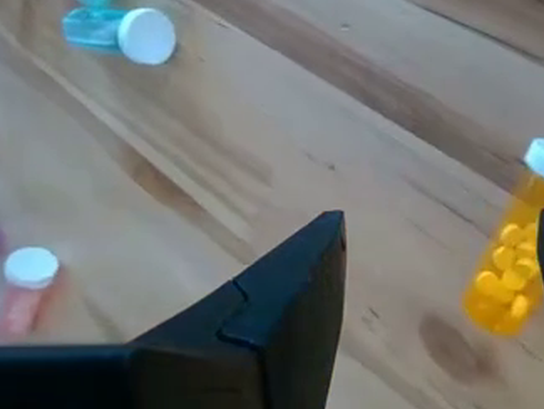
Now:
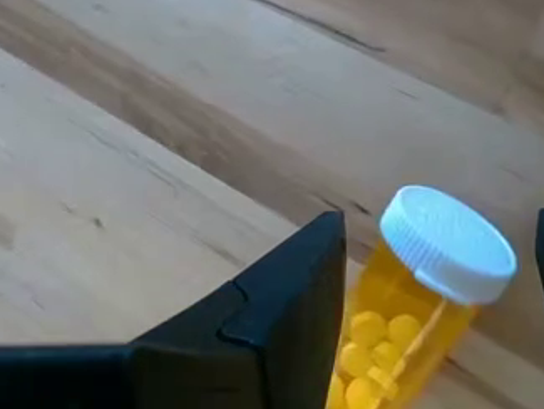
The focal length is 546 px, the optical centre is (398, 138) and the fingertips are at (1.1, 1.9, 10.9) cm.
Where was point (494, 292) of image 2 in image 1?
out of view
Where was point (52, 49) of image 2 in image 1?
[311, 51]
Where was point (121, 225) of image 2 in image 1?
[349, 169]
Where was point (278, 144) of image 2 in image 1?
[468, 119]
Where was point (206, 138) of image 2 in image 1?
[417, 113]
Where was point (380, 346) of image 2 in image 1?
[521, 244]
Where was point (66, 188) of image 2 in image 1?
[312, 144]
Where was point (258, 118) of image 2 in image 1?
[454, 101]
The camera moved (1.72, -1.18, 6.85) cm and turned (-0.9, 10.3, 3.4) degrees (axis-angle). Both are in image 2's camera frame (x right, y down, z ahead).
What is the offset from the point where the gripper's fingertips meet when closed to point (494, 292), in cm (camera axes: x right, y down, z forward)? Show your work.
Match in image 1: out of view, so can't triangulate
Depth ~ 10.7 cm
Right of the camera = (x - centre x) * depth / focal length = (494 - 398) * 10.7 / 546 = 1.9 cm
Down from the camera = (y - centre y) * depth / focal length = (292 - 138) * 10.7 / 546 = 3.0 cm
From the fingertips = (right, down, depth) - fingertips = (1.9, 3.0, 10.7) - (1.1, 1.9, 10.9) = (0.8, 1.1, -0.2) cm
Would closing now pinch that exact spot? maybe
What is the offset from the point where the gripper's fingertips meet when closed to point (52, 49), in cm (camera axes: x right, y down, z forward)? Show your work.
Match in image 1: (311, 51)
Lens distortion: small
With the camera's turn undone = (311, 51) rotated by (0.9, -10.3, -3.4) degrees = (200, 46)
Shift in x = 200 - 52 = 148 px
Pixels from centre = 200 - 398 = -198 px
Depth = (focal length * move right - pixels from centre * move ahead) / shift = (546 * 1.72 - (-198) * 6.85) / 148 = (939.12 - (-1356.3)) / 148 = 2295.42 / 148 = 15.5 cm
Right of the camera = (x - centre x) * depth / focal length = (52 - 398) * 15.5 / 546 = -9.8 cm
Down from the camera = (y - centre y) * depth / focal length = (49 - 138) * 15.5 / 546 = -2.5 cm
From the fingertips = (right, down, depth) - fingertips = (-9.8, -2.5, 15.5) - (1.1, 1.9, 10.9) = (-10.9, -4.4, 4.6) cm
Would closing now pinch that exact spot? no
